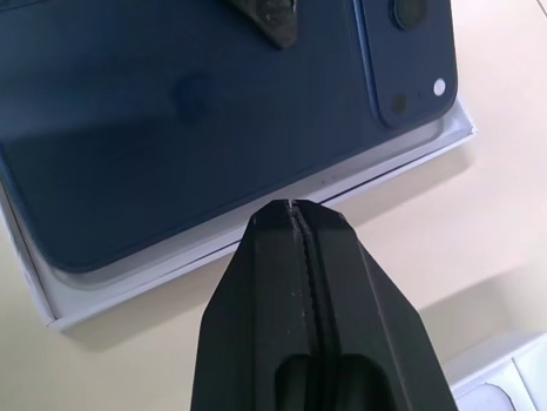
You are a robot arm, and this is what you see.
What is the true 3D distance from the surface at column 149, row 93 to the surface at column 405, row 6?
roughly 92 mm
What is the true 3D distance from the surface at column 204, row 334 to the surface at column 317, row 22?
roughly 107 mm
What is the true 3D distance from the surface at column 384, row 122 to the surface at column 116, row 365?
roughly 120 mm
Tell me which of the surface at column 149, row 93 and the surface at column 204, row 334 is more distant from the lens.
the surface at column 149, row 93
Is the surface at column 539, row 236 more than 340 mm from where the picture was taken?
no
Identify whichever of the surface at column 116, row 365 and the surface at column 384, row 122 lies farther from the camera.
the surface at column 384, row 122
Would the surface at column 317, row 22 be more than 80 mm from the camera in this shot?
yes
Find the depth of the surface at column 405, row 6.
roughly 154 mm
